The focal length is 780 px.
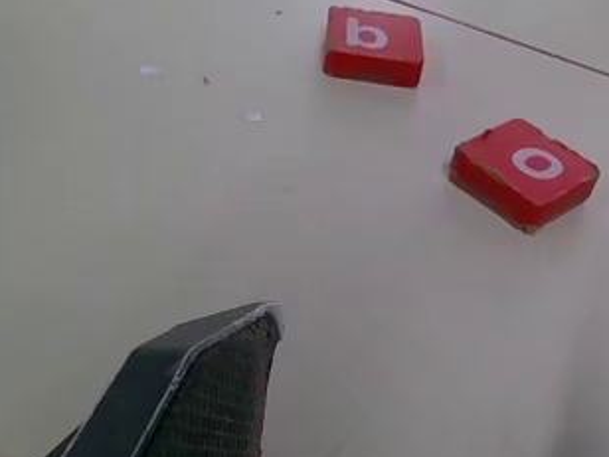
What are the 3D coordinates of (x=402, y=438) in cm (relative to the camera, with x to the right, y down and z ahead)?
(1.8, 3.9, 14.1)

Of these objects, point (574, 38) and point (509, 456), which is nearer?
point (509, 456)

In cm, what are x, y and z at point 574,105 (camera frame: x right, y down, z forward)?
(8.9, -4.1, 25.1)

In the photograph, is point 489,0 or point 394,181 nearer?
point 394,181

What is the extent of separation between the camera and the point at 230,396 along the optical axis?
87mm

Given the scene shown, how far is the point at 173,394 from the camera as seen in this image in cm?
7.3

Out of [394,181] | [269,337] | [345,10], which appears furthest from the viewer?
[345,10]

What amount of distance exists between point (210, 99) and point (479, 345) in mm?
105

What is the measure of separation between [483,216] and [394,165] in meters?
0.03

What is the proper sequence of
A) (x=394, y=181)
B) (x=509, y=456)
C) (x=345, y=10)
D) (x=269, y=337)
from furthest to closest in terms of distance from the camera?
(x=345, y=10)
(x=394, y=181)
(x=509, y=456)
(x=269, y=337)

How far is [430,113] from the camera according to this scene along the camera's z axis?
23.3cm

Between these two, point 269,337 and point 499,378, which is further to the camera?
point 499,378

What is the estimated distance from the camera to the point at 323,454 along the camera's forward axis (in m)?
0.14

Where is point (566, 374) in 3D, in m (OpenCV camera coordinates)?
(0.055, 0.031, 0.158)

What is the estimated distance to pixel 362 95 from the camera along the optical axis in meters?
0.24

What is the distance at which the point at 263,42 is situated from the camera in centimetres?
25.3

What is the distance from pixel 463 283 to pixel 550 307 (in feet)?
0.07

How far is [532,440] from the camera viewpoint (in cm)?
14.4

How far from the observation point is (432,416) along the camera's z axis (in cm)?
14.6

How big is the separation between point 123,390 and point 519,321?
0.12 metres

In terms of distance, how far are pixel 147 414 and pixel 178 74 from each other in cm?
17.3

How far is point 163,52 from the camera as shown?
0.24 m
